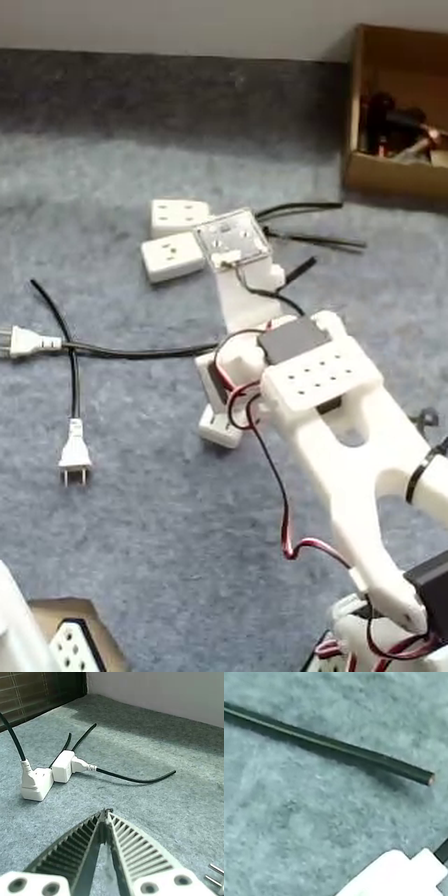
Along the camera's viewing axis, pixel (302,694) is fourteen centimetres out.
From where the picture was taken, pixel (245,874) is about fifteen centimetres away.
From the lens, pixel (398,709) is about thirteen centimetres away.
distance from pixel (245,874) to pixel (307,691) is roughly six centimetres
